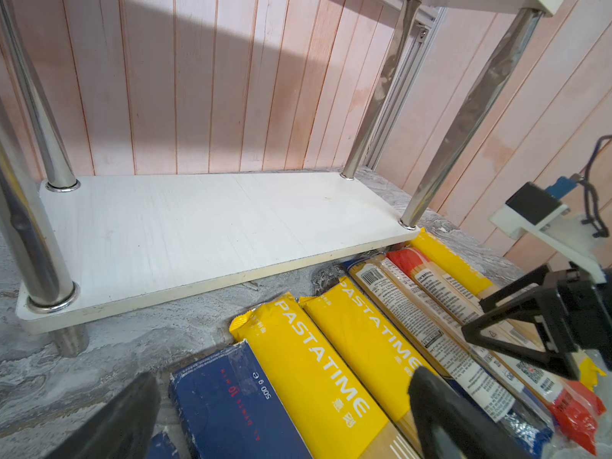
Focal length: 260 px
- Pick the farther one: the spot at (191, 237) or the narrow box seen at (237, 406). Return JSON.
- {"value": "spot at (191, 237)"}
- How far is the spot at (52, 135) from me, looking through this camera? Report lengths in centimeters. Return JSON.
- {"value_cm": 24.0}
- Depth of the spot at (482, 99) from the viewer? Report lengths in centimeters. Return JSON.
- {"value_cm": 34.5}
- How far off is the spot at (470, 304) from whoever took this picture? Report lengths in centimeters. Return JSON.
- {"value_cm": 40.2}
- what is distance of the spot at (259, 357) to the camera
Report lengths in centimeters. Return JSON.
- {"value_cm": 24.1}
- depth of the spot at (420, 439)
Report lengths in centimeters. Return JSON.
- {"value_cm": 9.0}
- Determine whether the spot at (231, 362) is positioned at a distance of less than 40 cm from the camera. Return JSON.
- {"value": true}
